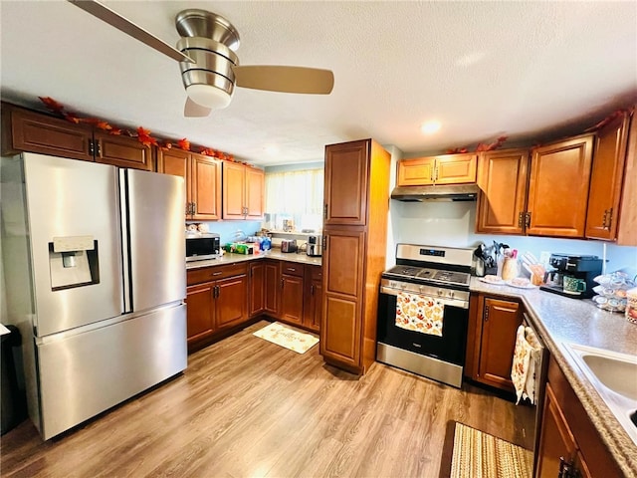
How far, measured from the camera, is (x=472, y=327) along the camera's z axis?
225 centimetres

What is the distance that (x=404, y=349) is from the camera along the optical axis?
8.31ft

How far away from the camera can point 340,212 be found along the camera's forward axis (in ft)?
7.89

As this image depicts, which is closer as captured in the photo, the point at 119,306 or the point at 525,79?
the point at 525,79

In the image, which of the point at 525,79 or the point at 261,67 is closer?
the point at 261,67

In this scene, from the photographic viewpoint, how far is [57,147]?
6.55ft

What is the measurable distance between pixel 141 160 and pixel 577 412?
3.36 m

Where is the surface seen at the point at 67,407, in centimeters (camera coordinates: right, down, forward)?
(-162, 109, 170)

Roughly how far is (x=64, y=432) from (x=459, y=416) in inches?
108

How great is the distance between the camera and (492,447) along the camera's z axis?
1.70 metres

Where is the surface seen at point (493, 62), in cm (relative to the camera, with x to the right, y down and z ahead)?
(85, -86, 128)

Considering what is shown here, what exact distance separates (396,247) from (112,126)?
9.96 ft

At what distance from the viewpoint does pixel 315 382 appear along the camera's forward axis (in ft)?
7.76

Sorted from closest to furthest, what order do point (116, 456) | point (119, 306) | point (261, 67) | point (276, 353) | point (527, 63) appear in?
point (261, 67), point (527, 63), point (116, 456), point (119, 306), point (276, 353)

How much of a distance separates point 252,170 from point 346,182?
1.92 metres

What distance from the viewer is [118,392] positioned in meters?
1.94

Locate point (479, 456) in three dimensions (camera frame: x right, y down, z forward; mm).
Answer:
(995, 1346, 1633)

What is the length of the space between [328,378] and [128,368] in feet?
5.31

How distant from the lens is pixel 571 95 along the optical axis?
159 cm

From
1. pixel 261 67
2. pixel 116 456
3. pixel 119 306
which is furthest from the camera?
pixel 119 306

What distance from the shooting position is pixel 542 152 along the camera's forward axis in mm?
2158

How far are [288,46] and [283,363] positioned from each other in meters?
2.57

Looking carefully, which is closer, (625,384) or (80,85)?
(625,384)
